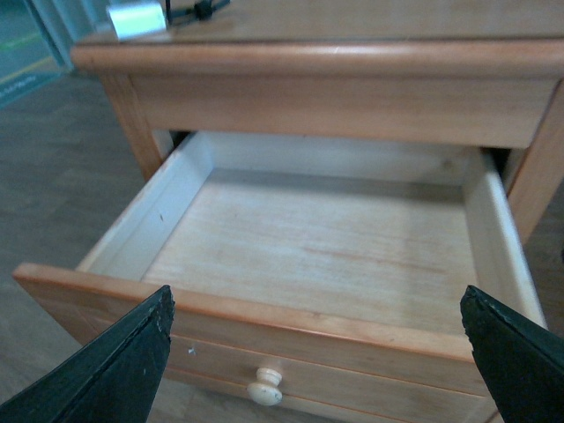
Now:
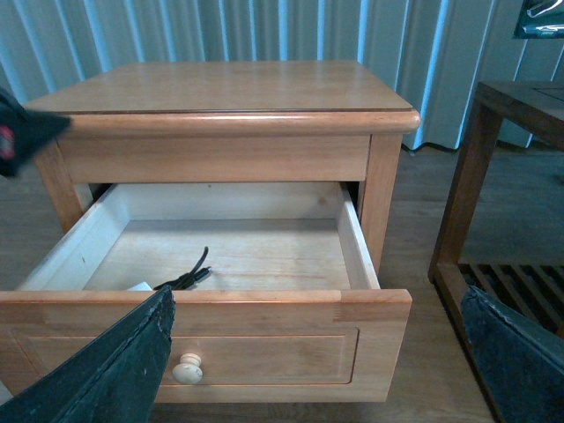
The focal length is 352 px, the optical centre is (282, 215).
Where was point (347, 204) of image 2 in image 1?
[492, 178]
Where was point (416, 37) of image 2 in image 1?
out of view
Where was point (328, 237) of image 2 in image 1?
[450, 213]
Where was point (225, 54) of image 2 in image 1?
out of view
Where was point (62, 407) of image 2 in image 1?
on the gripper
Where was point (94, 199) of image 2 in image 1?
[174, 145]
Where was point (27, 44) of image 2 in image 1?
out of view
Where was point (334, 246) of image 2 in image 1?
[458, 226]
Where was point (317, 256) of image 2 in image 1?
[435, 238]
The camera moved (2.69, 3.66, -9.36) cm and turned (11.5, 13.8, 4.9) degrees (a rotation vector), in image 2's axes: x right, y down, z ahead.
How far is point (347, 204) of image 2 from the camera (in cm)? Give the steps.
Same point in image 1: (492, 178)
Lens distortion: small
Corrected for the turn = (492, 178) rotated by (-11.5, -13.8, -4.9) degrees = (388, 237)
Shift in x = 388 - 347 = 41 px
Pixels from centre = 388 - 282 = 106 px
Depth = (focal length × move right - pixels from centre × move ahead) / shift = (352 × 2.69 - 106 × (-9.36)) / 41 = (946.88 - (-992.16)) / 41 = 1939.04 / 41 = 47.3 cm
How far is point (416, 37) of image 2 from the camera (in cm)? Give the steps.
Same point in image 1: out of view, so can't triangulate
Depth ≈ 147.6 cm
